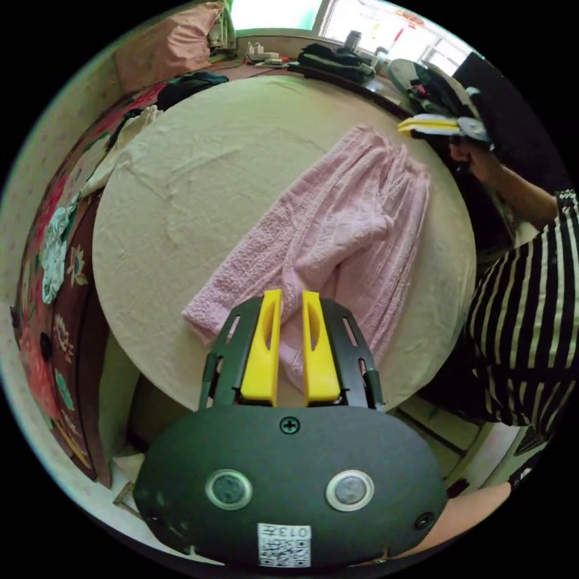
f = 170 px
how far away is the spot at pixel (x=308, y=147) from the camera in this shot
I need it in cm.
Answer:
26.7 centimeters
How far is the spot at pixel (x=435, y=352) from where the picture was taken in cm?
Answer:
26.9 centimeters
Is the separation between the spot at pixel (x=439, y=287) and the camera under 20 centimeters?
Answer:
No
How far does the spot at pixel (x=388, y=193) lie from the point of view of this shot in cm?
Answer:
25.1 centimeters
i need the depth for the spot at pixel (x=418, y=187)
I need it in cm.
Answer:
28.0 centimeters
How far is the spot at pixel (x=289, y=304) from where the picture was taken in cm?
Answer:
21.6 centimeters
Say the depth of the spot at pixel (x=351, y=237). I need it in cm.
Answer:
21.7 centimeters
